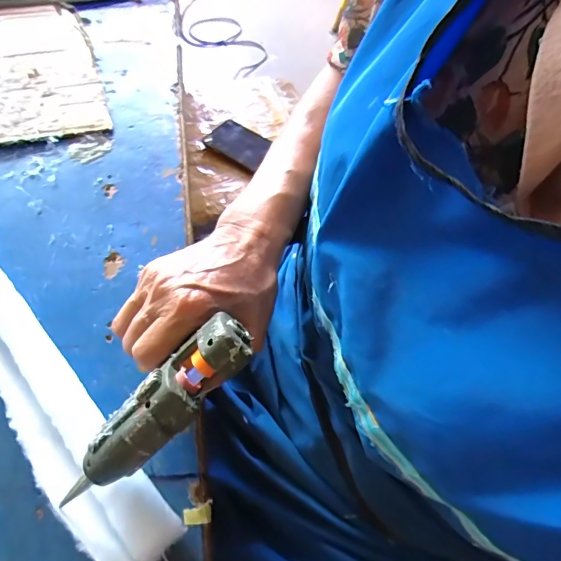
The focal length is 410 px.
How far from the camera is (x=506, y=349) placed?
153mm

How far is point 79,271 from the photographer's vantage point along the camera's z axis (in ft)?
1.03

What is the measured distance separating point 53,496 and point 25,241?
0.694ft

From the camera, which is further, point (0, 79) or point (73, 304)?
point (0, 79)

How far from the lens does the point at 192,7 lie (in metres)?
1.75

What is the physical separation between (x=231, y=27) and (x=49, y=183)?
1.71 m

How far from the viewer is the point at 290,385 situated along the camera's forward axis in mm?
316

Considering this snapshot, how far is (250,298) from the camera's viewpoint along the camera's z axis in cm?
23.9

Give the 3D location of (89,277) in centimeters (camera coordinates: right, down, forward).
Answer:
(-15.4, -0.2, 31.4)

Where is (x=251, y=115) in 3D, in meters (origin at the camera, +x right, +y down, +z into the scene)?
(-0.060, -0.313, 0.784)

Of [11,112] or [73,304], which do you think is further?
[11,112]

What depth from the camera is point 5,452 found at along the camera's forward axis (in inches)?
9.34

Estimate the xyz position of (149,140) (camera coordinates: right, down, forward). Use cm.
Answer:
(-13.5, -14.2, 40.9)

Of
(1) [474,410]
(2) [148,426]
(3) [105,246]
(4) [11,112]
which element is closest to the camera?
(1) [474,410]

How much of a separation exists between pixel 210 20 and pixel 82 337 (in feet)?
6.13

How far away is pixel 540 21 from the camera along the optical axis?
155 millimetres

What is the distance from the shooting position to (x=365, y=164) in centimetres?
17.6

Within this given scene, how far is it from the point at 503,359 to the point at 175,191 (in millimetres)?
306

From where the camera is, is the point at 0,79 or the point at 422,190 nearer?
the point at 422,190

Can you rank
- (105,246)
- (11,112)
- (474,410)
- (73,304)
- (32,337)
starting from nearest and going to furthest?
1. (474,410)
2. (32,337)
3. (73,304)
4. (105,246)
5. (11,112)

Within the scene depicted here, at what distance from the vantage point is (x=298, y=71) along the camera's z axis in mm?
1734

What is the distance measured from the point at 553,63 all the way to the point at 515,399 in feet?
0.36

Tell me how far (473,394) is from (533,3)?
141mm
